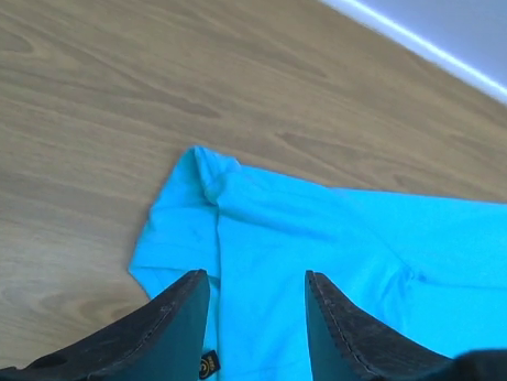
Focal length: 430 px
| the small dark label lateral displacement from the fingertips | left: 3.6cm |
| the cloth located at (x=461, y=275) horizontal offset from tool tip | right: 18.8cm |
